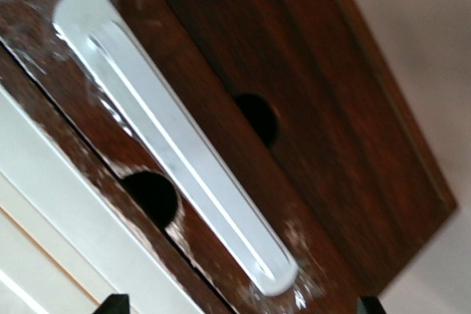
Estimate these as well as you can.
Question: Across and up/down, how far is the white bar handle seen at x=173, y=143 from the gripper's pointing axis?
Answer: Left by 4.2 centimetres, then up by 5.1 centimetres.

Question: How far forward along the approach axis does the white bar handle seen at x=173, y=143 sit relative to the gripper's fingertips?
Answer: 6.6 centimetres.

